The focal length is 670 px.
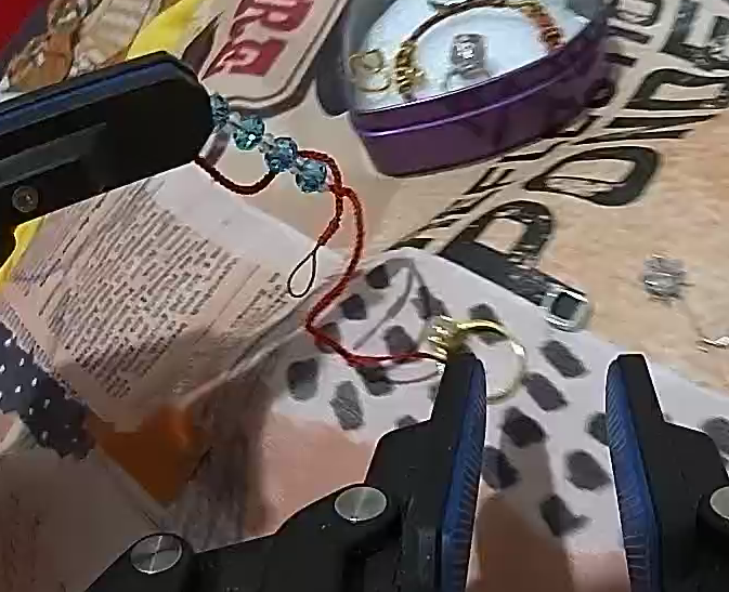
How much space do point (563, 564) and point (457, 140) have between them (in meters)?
0.146

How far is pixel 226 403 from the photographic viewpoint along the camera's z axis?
172 mm

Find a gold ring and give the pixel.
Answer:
[504, 364]

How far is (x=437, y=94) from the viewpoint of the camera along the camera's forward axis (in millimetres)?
221

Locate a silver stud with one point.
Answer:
(471, 52)

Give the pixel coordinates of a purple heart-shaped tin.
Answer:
[498, 109]

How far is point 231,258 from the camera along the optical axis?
23.7 centimetres

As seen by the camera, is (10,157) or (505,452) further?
(505,452)

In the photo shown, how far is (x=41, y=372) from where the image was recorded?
0.773 ft

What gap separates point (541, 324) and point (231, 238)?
0.128 meters

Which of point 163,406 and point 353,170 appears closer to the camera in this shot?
point 163,406

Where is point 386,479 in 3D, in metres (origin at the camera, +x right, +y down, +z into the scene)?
(0.002, 0.025, 0.090)

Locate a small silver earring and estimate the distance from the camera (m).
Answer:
[663,277], 0.150 m

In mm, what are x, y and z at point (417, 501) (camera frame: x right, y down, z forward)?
(6, 27, 84)

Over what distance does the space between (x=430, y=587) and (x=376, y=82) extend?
0.634 ft

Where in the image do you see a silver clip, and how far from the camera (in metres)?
(569, 304), 0.156 metres

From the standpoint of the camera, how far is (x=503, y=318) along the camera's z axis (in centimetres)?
16.0

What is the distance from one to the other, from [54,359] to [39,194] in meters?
0.150

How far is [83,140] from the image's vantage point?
0.356 ft

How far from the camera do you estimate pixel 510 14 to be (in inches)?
8.86

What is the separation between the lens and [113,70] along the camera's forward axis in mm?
119

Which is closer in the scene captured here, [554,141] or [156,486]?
[156,486]
